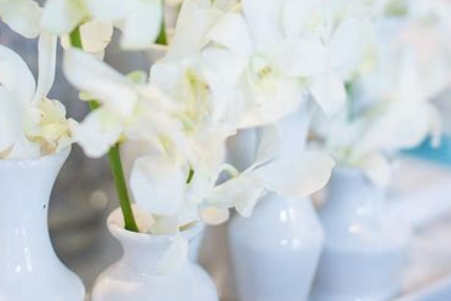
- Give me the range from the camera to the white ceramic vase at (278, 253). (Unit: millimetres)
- approx. 702 mm
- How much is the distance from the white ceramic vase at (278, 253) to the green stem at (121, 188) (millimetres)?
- approx. 115 mm
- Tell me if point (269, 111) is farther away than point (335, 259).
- no
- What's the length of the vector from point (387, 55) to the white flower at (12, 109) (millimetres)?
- approx. 298 mm
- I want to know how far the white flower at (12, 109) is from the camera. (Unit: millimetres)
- approx. 589 mm
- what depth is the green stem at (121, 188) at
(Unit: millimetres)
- approx. 621 mm
